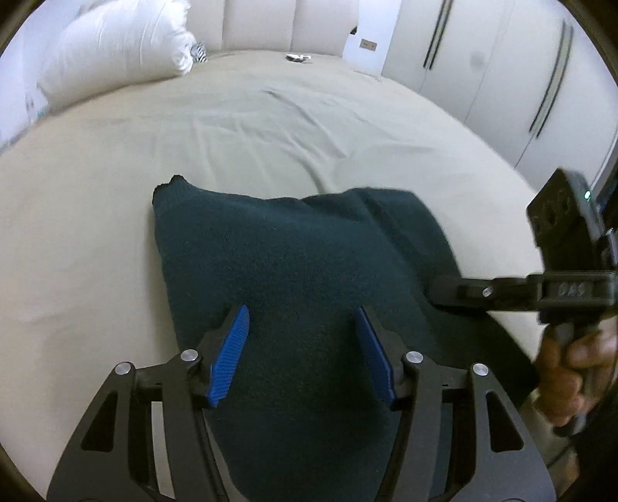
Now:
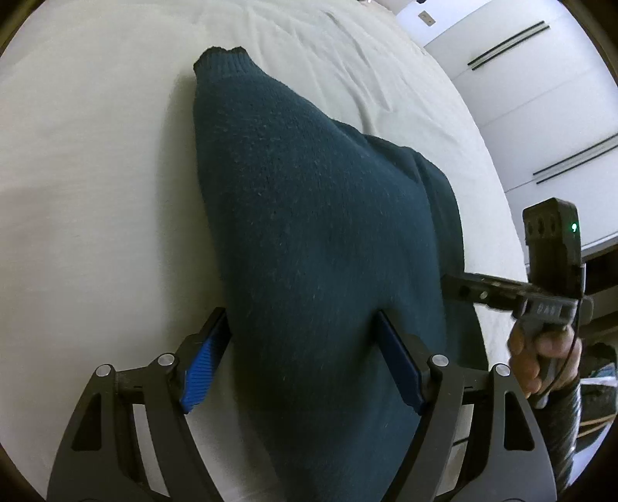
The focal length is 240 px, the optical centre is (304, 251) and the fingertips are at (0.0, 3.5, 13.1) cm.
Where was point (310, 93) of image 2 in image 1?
[255, 182]
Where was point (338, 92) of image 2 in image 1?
[285, 166]
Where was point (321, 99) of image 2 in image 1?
[267, 183]
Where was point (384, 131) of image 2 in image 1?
[341, 179]
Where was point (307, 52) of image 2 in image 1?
[253, 141]
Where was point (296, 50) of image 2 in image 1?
[240, 145]
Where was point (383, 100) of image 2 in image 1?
[337, 150]
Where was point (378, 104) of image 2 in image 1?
[332, 156]
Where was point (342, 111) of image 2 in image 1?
[291, 182]
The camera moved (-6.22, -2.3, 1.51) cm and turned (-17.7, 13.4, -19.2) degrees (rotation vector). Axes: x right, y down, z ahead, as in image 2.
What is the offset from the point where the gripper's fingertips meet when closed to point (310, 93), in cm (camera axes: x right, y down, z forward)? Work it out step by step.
Same point in image 1: (255, 182)
Lens distortion: noticeable, but triangulation still works here
Without the rotation = (255, 182) rotated by (17.7, -13.4, 19.2) degrees = (226, 55)
Parallax in x = 226 − 310 = -84 px
Pixels from centre = 226 − 304 = -78 px
Depth = (focal length × move right − pixels from centre × move ahead) / parallax = (240 × (-6.22) − (-78) × 1.51) / (-84) = (-1492.8 − (-117.78)) / (-84) = -1375.02 / (-84) = 16.4 cm
Right of the camera ≈ 0.5 cm
Down from the camera ≈ -12.8 cm
From the fingertips = (right, down, depth) − fingertips = (0.5, -12.8, 16.4) − (0.0, 3.5, 13.1) = (0.5, -16.3, 3.3) cm
Between the fingers? no
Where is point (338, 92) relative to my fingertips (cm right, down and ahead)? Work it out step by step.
Same point in image 1: (285, 166)
Lens distortion: too large to triangulate
Depth by eye ≈ 19.4 cm
Right of the camera ≈ 3.3 cm
Down from the camera ≈ -15.5 cm
From the fingertips = (right, down, depth) − fingertips = (3.3, -15.5, 19.4) − (0.0, 3.5, 13.1) = (3.3, -19.0, 6.3) cm
Between the fingers? no
